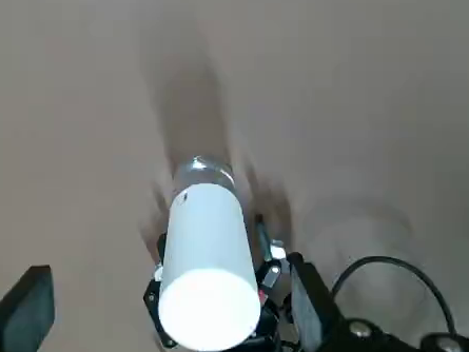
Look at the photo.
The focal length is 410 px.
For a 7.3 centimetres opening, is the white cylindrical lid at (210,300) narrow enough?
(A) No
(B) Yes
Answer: B
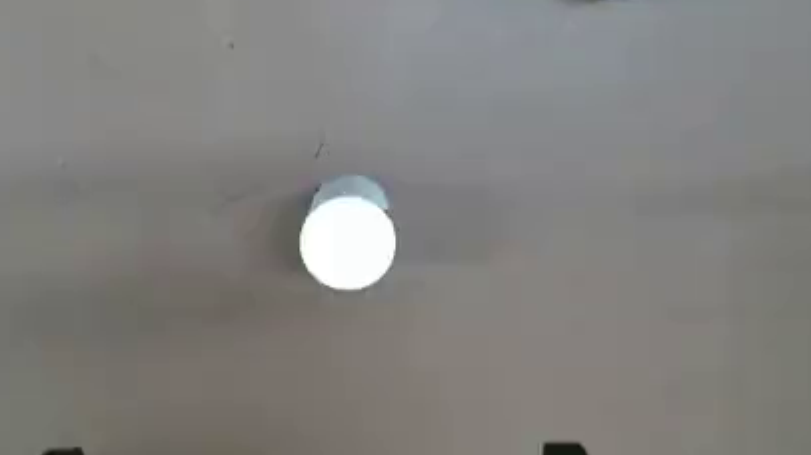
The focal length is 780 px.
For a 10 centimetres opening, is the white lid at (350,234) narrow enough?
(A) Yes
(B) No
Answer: A
